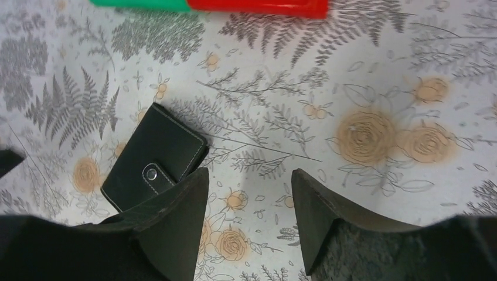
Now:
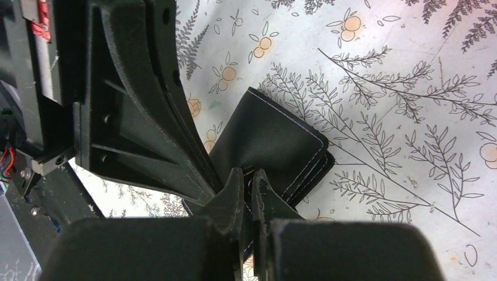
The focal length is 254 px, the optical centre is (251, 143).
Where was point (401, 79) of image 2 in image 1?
[250, 84]
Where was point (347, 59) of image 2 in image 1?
[216, 82]
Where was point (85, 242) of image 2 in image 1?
on the gripper
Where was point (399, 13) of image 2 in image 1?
[236, 46]
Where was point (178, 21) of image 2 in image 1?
[95, 91]
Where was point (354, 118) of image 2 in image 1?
[231, 117]
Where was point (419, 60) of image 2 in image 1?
[256, 69]
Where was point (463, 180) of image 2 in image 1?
[302, 131]
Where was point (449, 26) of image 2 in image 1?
[264, 46]
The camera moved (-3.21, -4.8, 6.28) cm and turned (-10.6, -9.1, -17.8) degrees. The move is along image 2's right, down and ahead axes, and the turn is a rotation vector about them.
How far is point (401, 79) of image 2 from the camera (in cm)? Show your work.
In image 1: (250, 84)
Lens distortion: small
Corrected for the turn = (250, 84) rotated by (10.6, 9.1, 17.8) degrees = (319, 40)
Parallax in x = 319 − 401 = -82 px
Pixels from centre = 319 − 251 = 68 px
Depth = (focal length × move right − pixels from centre × move ahead) / parallax = (254 × (-3.21) − 68 × 6.28) / (-82) = (-815.34 − 427.04) / (-82) = -1242.38 / (-82) = 15.2 cm
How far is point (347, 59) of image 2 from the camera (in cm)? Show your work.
In image 1: (216, 82)
Lens distortion: small
Corrected for the turn = (216, 82) rotated by (10.6, 9.1, 17.8) degrees = (284, 28)
Parallax in x = 284 − 347 = -63 px
Pixels from centre = 284 − 251 = 33 px
Depth = (focal length × move right − pixels from centre × move ahead) / parallax = (254 × (-3.21) − 33 × 6.28) / (-63) = (-815.34 − 207.24) / (-63) = -1022.58 / (-63) = 16.2 cm
